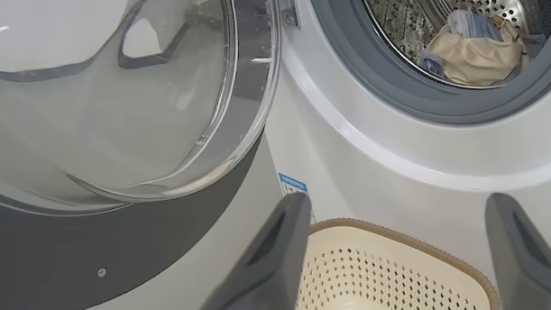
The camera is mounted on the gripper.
If I'm looking through this camera, how far away is pixel (549, 70)? Give it in metres.

In camera coordinates, pixel (549, 70) has a depth of 0.338m.

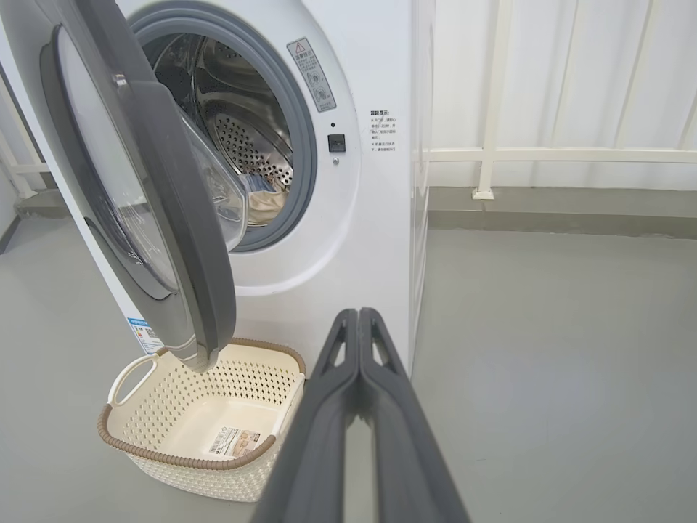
If I'm looking through this camera, how far away is the grey-blue gasket at (305, 145)? Give it in metres.

In camera coordinates, the grey-blue gasket at (305, 145) has a depth of 0.441m.

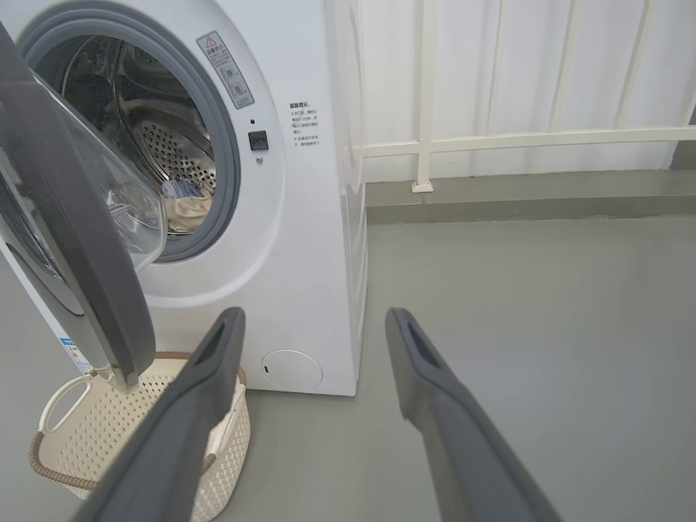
If I'm looking through this camera, how far away is pixel (417, 239)? Give it in metres.

In camera coordinates, pixel (417, 239) has a depth of 1.130m.

